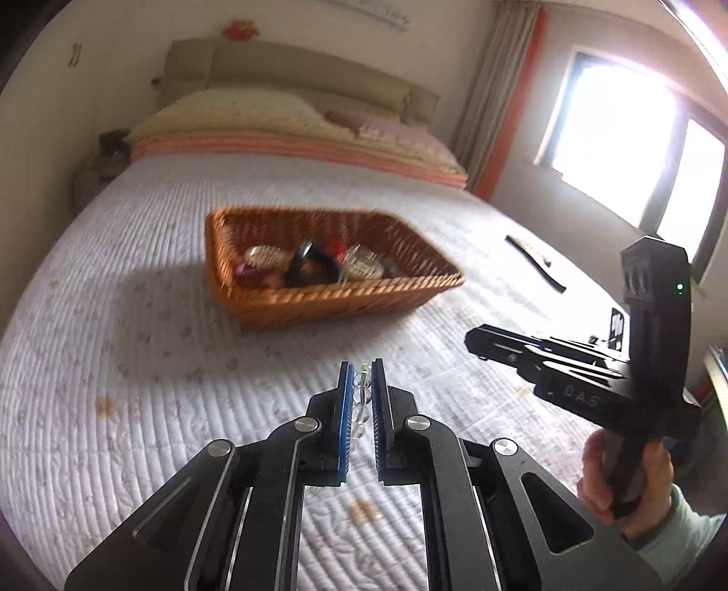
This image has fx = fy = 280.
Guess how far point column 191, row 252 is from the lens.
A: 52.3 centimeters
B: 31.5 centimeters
B
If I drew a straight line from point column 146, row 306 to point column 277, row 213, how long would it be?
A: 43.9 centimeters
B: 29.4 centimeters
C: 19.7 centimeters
C
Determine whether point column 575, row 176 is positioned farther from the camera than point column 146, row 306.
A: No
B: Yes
B
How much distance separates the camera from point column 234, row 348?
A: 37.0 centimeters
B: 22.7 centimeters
B
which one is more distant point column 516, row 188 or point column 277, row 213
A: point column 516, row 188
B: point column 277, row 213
A
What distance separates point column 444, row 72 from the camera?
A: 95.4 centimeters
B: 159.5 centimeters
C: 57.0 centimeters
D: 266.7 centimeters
B
